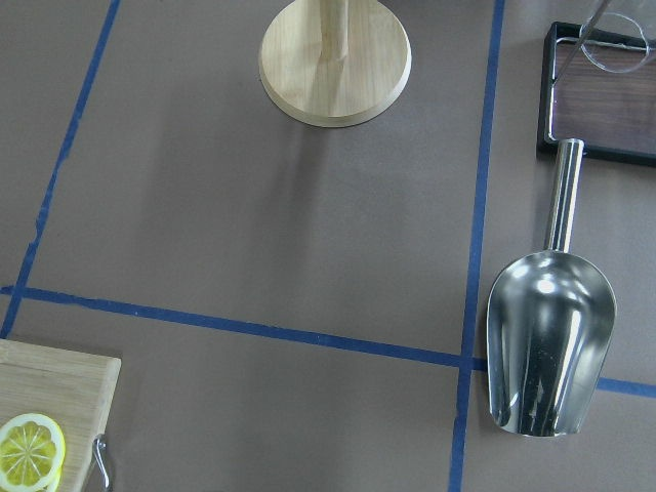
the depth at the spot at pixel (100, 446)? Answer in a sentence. Looking through the camera, the spot at pixel (100, 446) is about 0.385 metres away.
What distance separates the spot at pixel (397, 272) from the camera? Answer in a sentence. Relative to the camera, the spot at pixel (397, 272) sits at a depth of 0.422 metres.
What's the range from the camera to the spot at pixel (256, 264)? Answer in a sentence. The distance between the lens and the spot at pixel (256, 264) is 0.428 metres.
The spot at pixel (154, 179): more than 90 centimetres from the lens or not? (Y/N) N
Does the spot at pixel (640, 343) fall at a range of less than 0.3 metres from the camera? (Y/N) N
